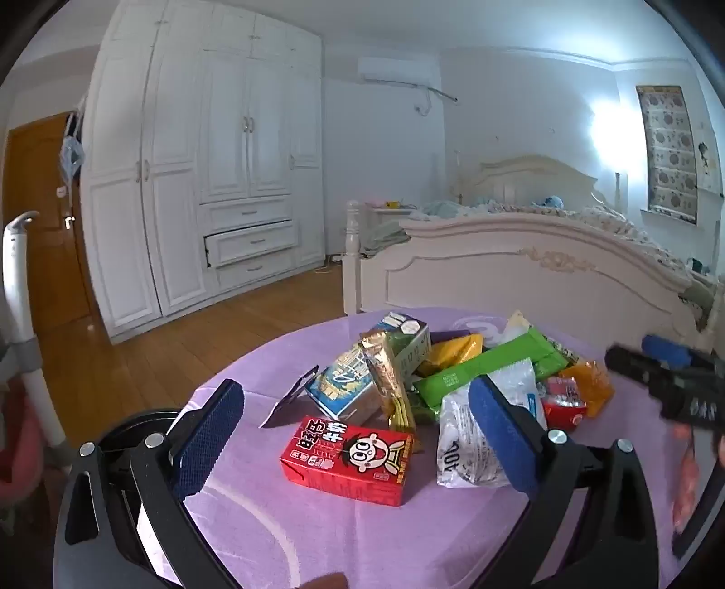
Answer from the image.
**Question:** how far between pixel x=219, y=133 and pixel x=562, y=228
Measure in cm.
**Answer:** It comes to 220 cm.

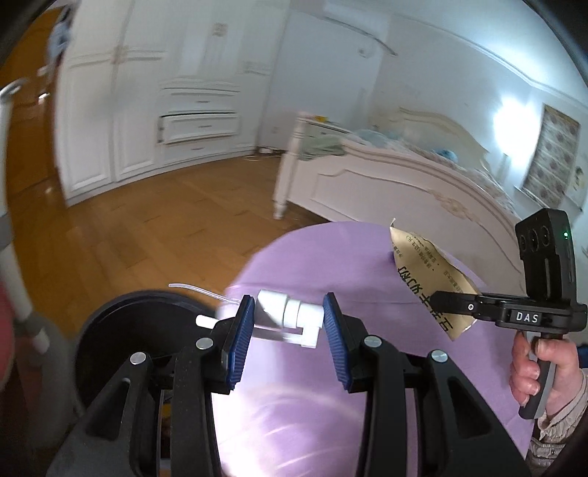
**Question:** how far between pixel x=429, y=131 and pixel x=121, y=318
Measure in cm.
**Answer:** It comes to 328 cm.

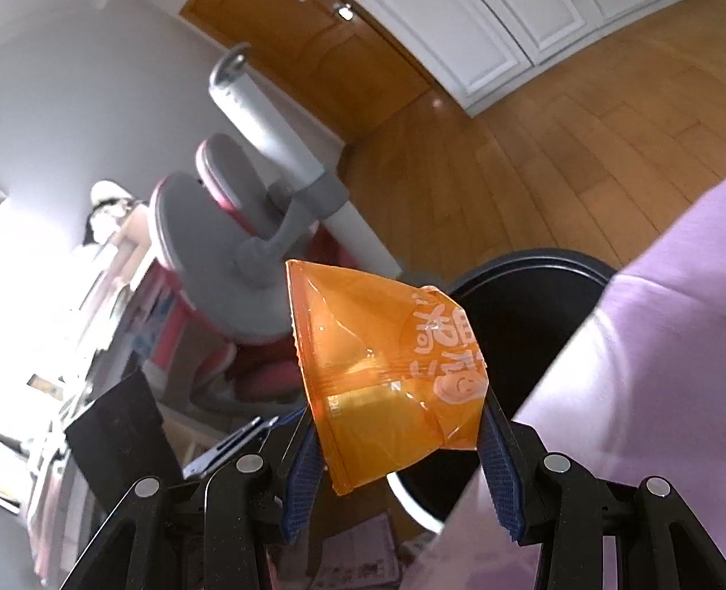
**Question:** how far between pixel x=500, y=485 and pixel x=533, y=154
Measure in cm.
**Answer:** It comes to 131 cm.

